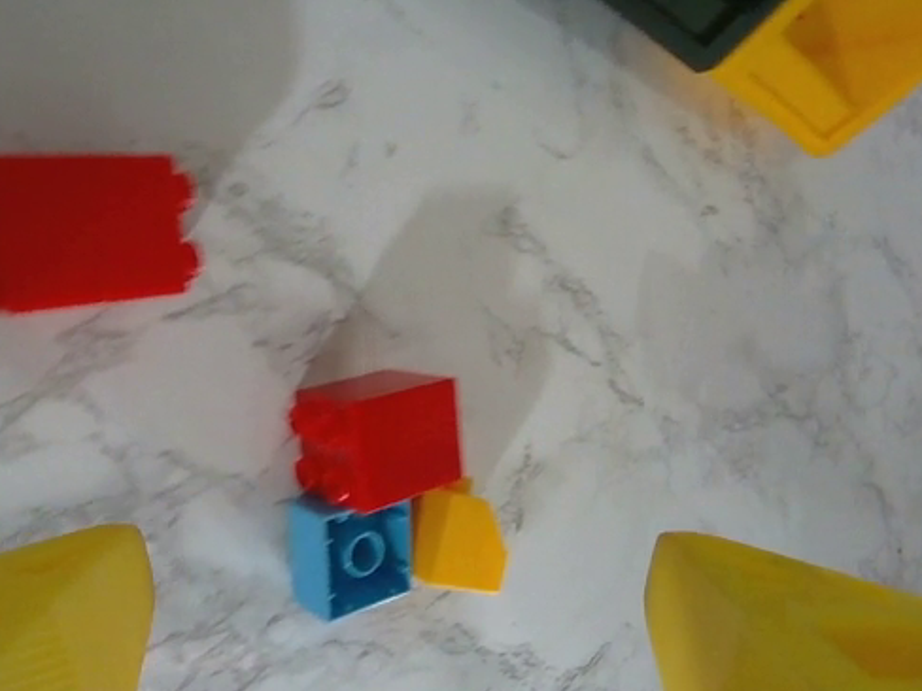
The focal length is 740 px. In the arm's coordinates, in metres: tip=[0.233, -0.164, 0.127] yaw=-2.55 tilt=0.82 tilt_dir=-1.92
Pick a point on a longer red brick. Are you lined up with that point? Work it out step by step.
Longer red brick: at (78, 231)
Going straight down, the gripper lands at: (92, 428)
Offset right in the picture ≈ -0.012 m
Offset up in the picture ≈ 0.047 m
Picture right, in the arm's axes = (cos(yaw), sin(yaw)) = (cos(-2.55), sin(-2.55)) = (-0.830, -0.558)
Picture up, in the arm's axes = (-sin(yaw), cos(yaw)) = (0.558, -0.830)
Move = offset right · picture right + offset up · picture up = -0.012 · (-0.830, -0.558) + 0.047 · (0.558, -0.830) = (0.036, -0.032) m
Target = tip + move = (0.233, -0.164) + (0.036, -0.032) = (0.269, -0.196) m
Length of the move = √(0.036² + (-0.032)²) = 0.048 m
Lined up (within 0.02 m)? 0.048 ≥ 0.02, so no
